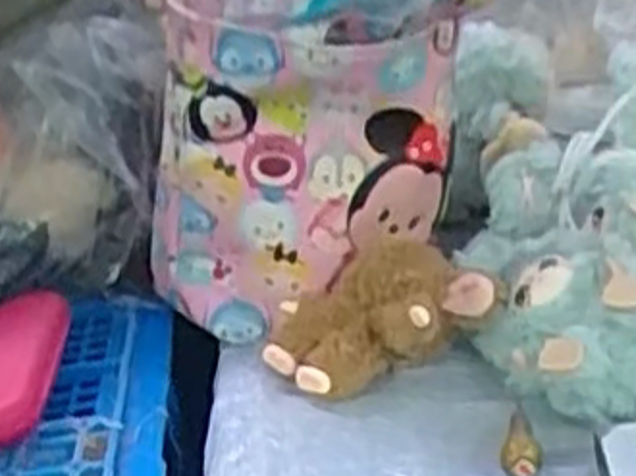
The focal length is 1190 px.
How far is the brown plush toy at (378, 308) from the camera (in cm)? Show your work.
Endpoints: (302, 392), (480, 271)
Real span ≈ 12.6 cm
Span in pixels = sqrt((480 - 302)^2 + (392 - 271)^2) = 215 px
Distance = focal length * real span / span in pixels = 1190 * 12.6 / 215 = 69.7 cm
